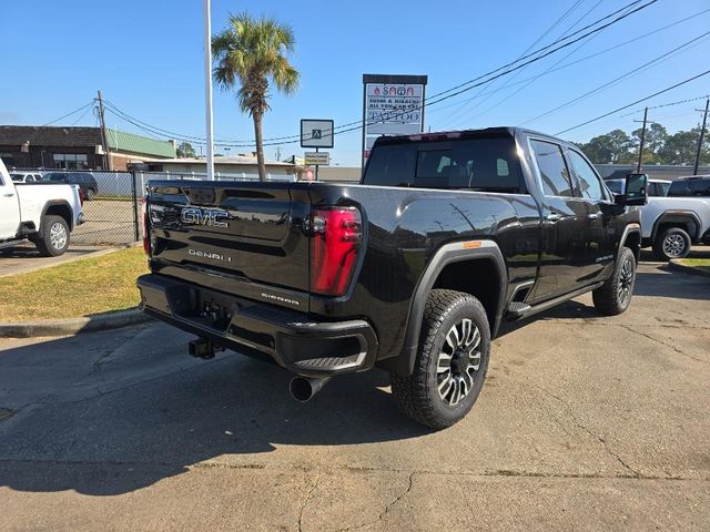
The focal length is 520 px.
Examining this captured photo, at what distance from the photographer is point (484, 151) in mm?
4543

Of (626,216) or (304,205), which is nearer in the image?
(304,205)

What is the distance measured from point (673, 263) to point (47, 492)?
38.3ft

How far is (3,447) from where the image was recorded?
3244 mm

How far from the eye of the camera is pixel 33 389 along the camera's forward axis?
4.14 metres

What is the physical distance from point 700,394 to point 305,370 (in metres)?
3.41

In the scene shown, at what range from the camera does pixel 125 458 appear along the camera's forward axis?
10.2ft

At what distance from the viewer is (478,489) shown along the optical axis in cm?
286

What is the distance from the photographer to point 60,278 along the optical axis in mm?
7664

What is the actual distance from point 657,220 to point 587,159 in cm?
737

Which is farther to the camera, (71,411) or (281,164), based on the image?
(281,164)

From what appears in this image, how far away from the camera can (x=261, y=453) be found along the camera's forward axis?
3.19 meters

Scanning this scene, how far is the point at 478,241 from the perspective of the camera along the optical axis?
136 inches

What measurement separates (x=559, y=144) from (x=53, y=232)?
9187 millimetres

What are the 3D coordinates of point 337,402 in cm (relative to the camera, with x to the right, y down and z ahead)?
(-13, 102, 390)

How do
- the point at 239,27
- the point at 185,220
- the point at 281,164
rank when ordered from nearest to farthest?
the point at 185,220, the point at 239,27, the point at 281,164

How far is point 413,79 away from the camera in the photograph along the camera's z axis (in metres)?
18.5

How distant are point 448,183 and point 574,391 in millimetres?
2062

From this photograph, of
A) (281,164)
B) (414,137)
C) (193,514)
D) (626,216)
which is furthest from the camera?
(281,164)

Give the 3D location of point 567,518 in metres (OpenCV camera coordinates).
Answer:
(1.06, 1.26, 2.62)

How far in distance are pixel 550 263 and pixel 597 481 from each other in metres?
2.00

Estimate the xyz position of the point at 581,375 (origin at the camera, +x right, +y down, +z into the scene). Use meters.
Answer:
(1.98, 0.95, 4.57)

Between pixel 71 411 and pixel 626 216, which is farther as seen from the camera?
pixel 626 216
